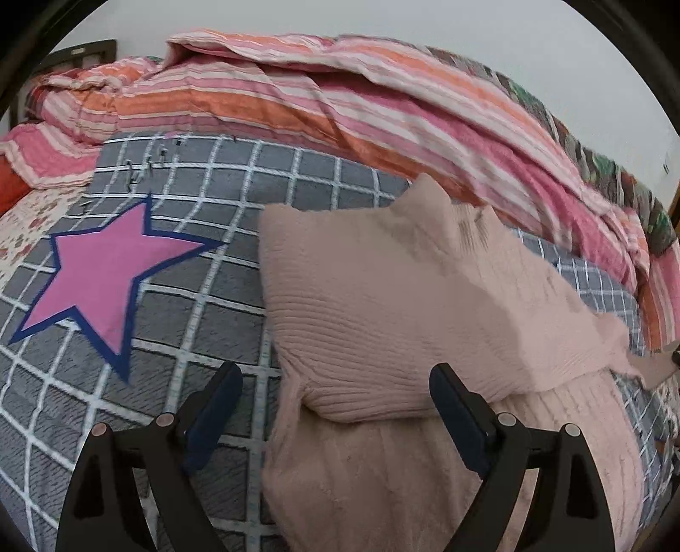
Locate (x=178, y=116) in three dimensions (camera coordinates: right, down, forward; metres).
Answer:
(-0.209, -0.237, 0.238)

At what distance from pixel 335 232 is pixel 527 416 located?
0.19 meters

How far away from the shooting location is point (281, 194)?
22.4 centimetres

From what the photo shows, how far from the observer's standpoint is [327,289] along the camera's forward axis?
0.14 metres

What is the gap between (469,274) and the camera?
8.50 inches

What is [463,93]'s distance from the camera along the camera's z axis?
0.22 meters

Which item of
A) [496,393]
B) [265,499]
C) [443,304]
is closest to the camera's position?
[265,499]

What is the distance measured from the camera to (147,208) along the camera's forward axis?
18.5 cm

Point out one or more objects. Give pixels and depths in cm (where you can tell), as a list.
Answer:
- heaped striped quilt (340, 93): 23.7 cm
- pink star (101, 276)
- grey checked blanket (204, 322): 13.1 cm

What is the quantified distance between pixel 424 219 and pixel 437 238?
2.2 centimetres

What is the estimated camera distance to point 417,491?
0.08 meters

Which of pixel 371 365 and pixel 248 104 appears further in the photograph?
pixel 248 104

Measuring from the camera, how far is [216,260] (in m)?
0.17

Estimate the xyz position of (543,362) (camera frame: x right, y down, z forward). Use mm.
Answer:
(174, 57, 163)

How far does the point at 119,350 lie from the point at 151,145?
0.772ft

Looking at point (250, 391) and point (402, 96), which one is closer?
point (250, 391)

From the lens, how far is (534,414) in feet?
0.42

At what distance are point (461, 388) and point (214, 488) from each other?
106mm
